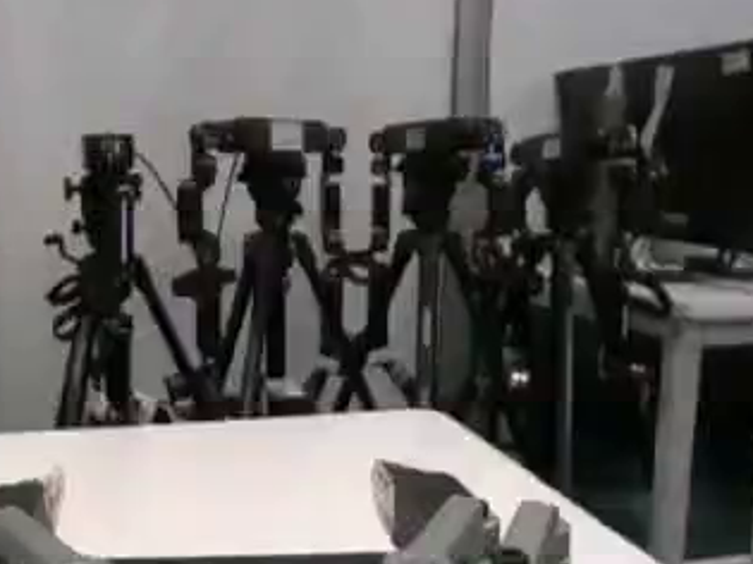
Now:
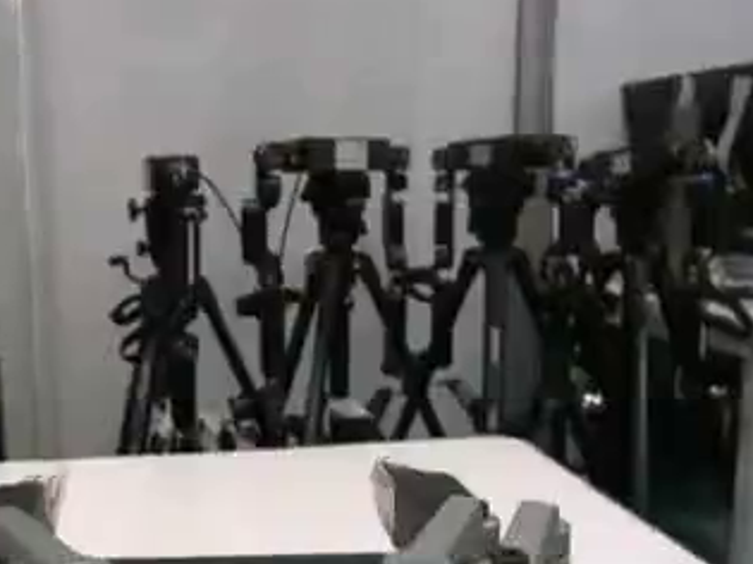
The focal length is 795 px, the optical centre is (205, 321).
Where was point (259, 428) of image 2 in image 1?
[195, 408]
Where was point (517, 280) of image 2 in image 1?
[449, 262]
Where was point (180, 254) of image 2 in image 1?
[115, 233]
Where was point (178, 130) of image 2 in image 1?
[111, 108]
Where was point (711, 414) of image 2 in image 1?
[631, 392]
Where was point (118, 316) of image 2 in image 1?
[54, 297]
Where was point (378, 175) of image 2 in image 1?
[315, 157]
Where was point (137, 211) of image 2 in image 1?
[72, 190]
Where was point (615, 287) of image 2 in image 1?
[544, 270]
